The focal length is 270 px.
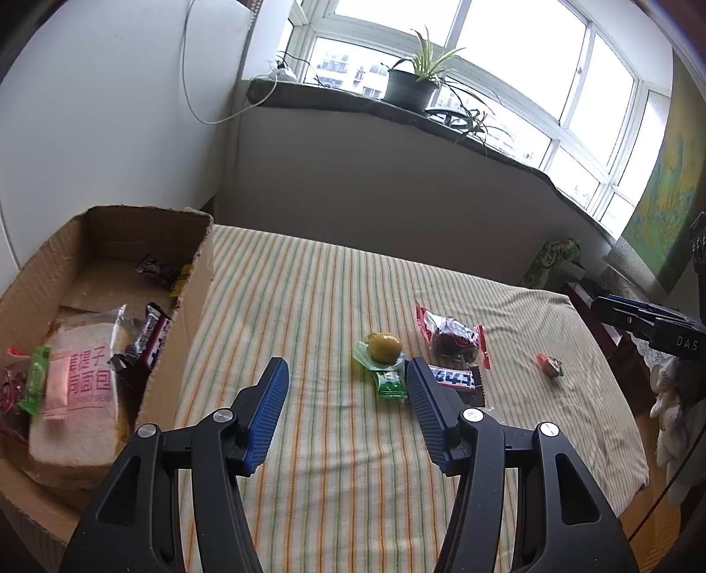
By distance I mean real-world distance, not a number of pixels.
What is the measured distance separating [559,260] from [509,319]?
69.0 cm

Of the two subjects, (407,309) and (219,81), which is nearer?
(407,309)

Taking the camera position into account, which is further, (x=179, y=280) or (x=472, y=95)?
(x=472, y=95)

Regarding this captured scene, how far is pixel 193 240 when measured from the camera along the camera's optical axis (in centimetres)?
21.7

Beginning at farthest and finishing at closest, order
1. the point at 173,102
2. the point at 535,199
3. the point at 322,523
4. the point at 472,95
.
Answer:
1. the point at 535,199
2. the point at 472,95
3. the point at 173,102
4. the point at 322,523

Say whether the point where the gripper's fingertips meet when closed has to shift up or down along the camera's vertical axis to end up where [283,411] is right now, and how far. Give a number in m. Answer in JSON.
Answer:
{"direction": "down", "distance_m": 0.047}

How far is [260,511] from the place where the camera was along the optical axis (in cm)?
11.2

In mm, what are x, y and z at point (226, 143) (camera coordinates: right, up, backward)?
(-322, 396, -588)

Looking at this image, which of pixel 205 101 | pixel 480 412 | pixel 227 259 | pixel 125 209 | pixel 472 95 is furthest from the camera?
pixel 472 95

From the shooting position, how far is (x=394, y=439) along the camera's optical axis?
0.173 metres

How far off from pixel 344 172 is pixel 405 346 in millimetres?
558

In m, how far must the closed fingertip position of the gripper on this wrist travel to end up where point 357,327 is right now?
0.118

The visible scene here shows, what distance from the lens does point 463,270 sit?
2.897 ft

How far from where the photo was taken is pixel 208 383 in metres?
0.166

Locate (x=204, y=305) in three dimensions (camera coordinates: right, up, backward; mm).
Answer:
(-127, -11, -216)

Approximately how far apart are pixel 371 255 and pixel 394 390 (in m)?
0.192

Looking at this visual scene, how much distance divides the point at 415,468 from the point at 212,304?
211 mm

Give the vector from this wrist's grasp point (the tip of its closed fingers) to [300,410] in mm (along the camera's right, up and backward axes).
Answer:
(-33, -47, -43)

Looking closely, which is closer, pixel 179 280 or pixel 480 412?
pixel 480 412

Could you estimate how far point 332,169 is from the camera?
2.156 ft

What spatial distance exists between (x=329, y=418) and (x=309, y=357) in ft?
0.175

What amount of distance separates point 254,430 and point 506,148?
1801mm

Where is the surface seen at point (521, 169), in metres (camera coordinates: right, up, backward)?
(0.525, 0.373, -0.636)

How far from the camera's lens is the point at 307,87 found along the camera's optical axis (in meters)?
0.516

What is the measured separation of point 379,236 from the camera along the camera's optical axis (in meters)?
0.788

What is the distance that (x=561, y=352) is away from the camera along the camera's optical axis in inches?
12.06

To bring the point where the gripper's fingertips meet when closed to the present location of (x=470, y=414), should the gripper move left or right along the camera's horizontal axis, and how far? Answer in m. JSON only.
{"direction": "right", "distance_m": 0.039}
